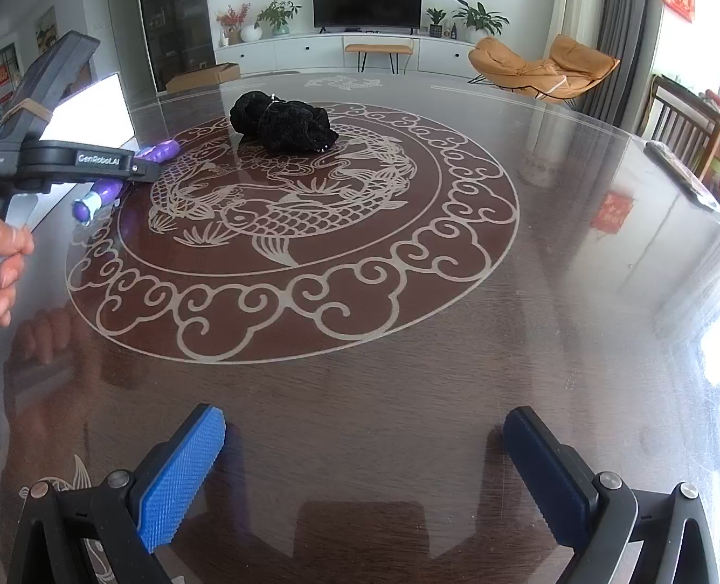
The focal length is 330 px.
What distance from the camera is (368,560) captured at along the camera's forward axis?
0.082 metres

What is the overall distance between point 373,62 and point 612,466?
2.871 m

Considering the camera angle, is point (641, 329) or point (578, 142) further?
point (578, 142)

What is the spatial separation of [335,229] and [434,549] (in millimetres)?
162

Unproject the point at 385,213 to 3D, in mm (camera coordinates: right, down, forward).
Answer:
(15, -47, 195)

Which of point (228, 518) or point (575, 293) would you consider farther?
point (575, 293)

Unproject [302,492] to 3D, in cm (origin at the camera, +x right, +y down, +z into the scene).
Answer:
(-2.0, 6.8, 9.7)

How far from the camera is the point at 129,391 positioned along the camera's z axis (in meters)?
0.119

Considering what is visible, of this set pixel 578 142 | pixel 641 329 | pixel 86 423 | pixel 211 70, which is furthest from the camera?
pixel 211 70

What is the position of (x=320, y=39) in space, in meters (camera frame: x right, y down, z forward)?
(-0.320, -2.070, 2.119)

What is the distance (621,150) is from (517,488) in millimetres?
479

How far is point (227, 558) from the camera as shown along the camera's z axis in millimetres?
79

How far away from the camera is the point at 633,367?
0.408 ft

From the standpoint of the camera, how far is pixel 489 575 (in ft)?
0.245

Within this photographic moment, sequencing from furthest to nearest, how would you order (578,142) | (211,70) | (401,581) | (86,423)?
(211,70), (578,142), (86,423), (401,581)

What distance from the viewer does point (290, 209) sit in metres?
0.200

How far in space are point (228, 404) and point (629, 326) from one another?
0.206 meters

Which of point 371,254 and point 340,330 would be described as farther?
point 371,254

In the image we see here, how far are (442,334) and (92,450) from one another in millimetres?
167

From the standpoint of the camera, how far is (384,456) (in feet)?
0.348

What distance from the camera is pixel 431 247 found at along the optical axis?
17.7 centimetres

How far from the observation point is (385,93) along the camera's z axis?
0.380m

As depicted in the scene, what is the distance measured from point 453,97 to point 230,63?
2.835m
